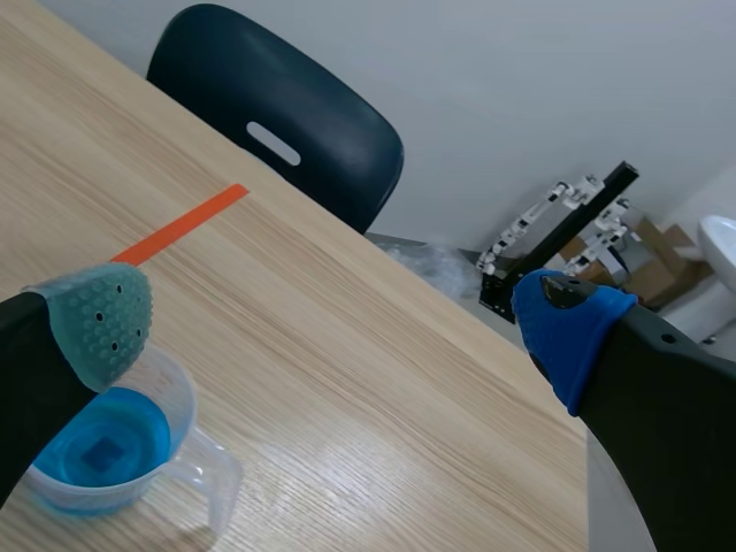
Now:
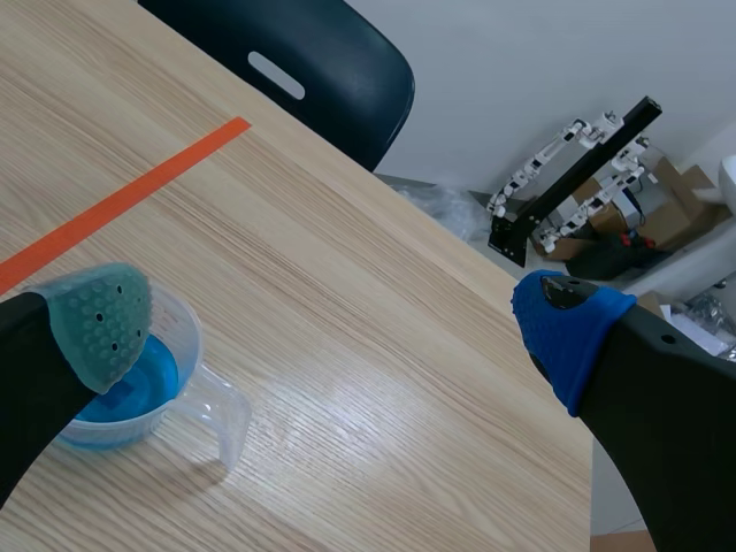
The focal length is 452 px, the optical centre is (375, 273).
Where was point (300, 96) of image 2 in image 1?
[296, 162]
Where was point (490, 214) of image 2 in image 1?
[480, 272]
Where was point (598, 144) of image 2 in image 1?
[581, 205]
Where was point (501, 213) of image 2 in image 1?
[491, 270]
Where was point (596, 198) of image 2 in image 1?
[582, 256]
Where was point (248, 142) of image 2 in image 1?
[246, 207]
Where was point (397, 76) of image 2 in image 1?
[387, 145]
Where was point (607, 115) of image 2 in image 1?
[588, 178]
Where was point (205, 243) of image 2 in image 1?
[201, 304]
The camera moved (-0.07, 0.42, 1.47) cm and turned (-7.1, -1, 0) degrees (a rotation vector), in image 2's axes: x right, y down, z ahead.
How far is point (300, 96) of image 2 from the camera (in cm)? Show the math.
Match in image 1: (296, 162)
Lens distortion: small
With the camera's turn undone = (296, 162) rotated by (7.1, 1, 0) degrees = (301, 101)
Parallax in y = 101 - 96 = 5 px, too small to triangulate
Depth ≈ 70.3 cm
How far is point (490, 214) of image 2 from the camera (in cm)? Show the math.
Match in image 1: (480, 272)
Lens distortion: small
With the camera's turn undone = (480, 272) rotated by (7.1, 1, 0) degrees = (489, 216)
Parallax in y = 216 - 214 = 2 px, too small to triangulate
Depth ≈ 193.8 cm
